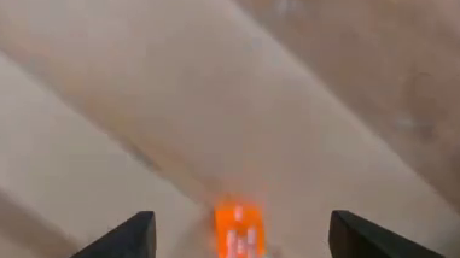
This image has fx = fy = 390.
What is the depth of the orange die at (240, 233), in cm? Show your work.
Physical span ≈ 1.6 cm
Edges: (215, 233), (263, 233)
Span in the image = 263 - 215 = 48 px
Distance = focal length × physical span / span in the image = 390 × 1.6 / 48 = 13.0 cm
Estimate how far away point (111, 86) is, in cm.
11.6
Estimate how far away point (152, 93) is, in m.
0.118
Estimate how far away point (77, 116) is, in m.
0.119
